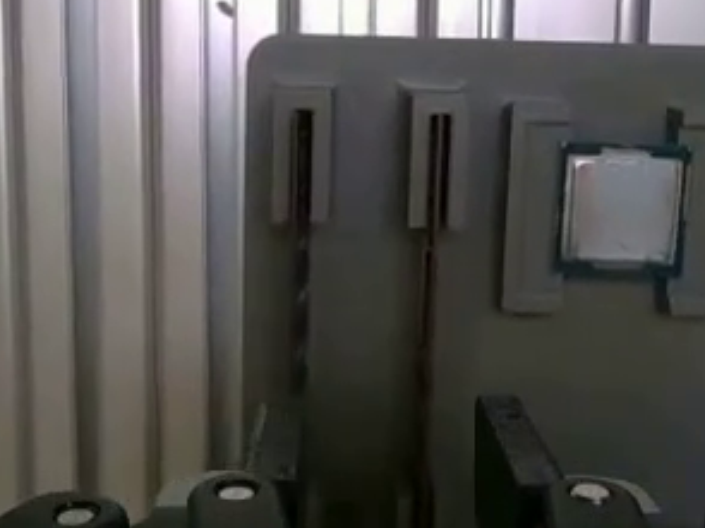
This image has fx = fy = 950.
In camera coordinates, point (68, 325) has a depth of 282 millimeters.
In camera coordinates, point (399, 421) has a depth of 283 millimeters.
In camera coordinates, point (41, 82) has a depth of 267 millimeters.
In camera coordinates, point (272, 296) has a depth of 275 millimeters.
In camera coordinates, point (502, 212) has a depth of 269 millimeters.
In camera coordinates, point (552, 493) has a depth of 120 millimeters.
